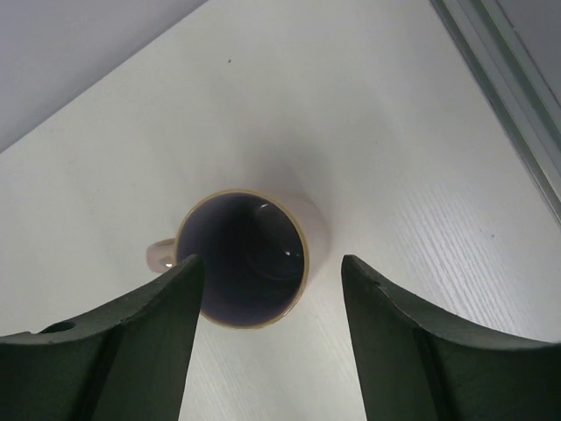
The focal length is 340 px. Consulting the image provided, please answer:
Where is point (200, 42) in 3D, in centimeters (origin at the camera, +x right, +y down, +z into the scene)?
(-7.7, -16.4, 32.7)

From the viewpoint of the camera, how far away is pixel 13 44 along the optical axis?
289mm

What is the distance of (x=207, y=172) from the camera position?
13.02 inches

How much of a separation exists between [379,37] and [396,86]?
0.147ft

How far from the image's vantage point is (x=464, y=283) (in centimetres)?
28.0

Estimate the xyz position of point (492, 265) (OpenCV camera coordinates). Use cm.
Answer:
(17.1, 4.2, 27.5)

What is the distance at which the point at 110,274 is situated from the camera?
0.361 meters

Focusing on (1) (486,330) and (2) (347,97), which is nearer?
(1) (486,330)

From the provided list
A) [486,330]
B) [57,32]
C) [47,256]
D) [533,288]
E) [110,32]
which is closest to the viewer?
[486,330]

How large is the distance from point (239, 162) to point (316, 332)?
6.74 inches

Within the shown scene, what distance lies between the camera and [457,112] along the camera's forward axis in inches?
10.90

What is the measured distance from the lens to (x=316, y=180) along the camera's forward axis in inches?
12.05

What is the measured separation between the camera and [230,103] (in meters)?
0.322

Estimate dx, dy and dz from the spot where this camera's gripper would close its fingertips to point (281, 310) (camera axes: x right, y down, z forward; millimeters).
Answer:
(5, 38, 57)

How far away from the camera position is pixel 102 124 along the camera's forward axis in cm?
35.7

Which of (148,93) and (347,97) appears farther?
(148,93)

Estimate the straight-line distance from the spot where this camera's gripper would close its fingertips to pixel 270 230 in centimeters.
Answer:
16.6

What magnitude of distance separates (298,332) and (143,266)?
6.71 inches

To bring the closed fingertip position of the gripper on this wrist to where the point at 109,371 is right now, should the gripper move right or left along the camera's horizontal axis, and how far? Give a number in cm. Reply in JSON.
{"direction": "left", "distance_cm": 2.8}

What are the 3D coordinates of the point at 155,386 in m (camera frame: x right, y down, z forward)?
(-0.032, 0.045, 0.088)

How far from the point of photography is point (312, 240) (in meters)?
0.305

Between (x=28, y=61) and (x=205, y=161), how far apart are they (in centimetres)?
18.4

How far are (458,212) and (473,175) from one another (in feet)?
0.105

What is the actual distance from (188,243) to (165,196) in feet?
0.452

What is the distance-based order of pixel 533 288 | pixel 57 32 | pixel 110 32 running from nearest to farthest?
pixel 533 288 < pixel 57 32 < pixel 110 32

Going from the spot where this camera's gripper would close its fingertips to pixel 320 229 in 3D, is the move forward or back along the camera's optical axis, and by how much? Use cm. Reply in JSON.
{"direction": "forward", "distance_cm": 15.6}

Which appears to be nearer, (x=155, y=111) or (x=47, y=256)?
(x=155, y=111)
